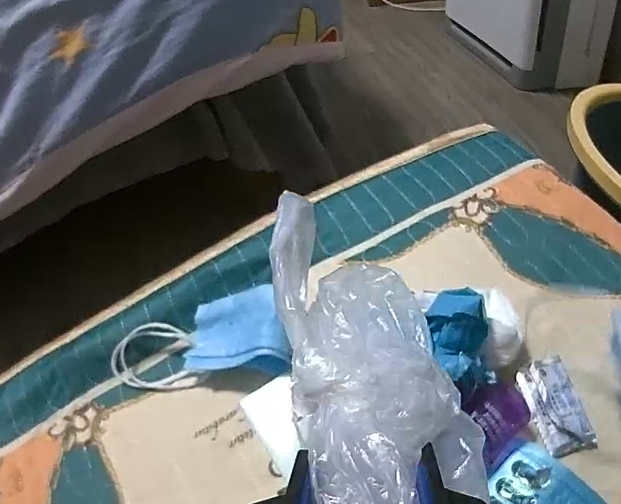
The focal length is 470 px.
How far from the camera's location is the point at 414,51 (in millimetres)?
1069

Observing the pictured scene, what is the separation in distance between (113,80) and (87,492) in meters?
0.375

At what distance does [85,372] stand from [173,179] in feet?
1.914

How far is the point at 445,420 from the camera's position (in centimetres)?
11.8

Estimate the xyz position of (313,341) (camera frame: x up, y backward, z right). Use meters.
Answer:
(-0.025, -0.131, 0.001)

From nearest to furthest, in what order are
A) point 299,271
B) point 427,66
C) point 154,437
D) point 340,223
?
point 299,271, point 154,437, point 340,223, point 427,66

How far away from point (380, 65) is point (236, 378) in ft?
3.043

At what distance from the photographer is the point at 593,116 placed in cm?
39.5

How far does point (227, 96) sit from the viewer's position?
20.24 inches

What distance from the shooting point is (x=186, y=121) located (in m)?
0.519

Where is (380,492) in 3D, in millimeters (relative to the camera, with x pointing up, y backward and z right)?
(-58, -102, 16)

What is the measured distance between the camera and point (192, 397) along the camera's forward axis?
10.83 inches

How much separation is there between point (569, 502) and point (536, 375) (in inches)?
3.07

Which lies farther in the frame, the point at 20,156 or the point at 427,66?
the point at 427,66

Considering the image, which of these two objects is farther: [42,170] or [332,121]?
[332,121]

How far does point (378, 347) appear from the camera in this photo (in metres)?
0.128

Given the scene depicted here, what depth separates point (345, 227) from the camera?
346mm

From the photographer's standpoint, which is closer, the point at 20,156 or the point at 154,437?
the point at 154,437

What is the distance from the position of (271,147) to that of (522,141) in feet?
1.551

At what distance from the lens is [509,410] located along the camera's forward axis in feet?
0.688

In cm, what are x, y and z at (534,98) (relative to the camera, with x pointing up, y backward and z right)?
(34.8, -88.1, 45.6)

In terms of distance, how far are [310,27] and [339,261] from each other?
9.70 inches

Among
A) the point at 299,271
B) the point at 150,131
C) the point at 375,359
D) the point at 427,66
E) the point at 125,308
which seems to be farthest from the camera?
the point at 427,66
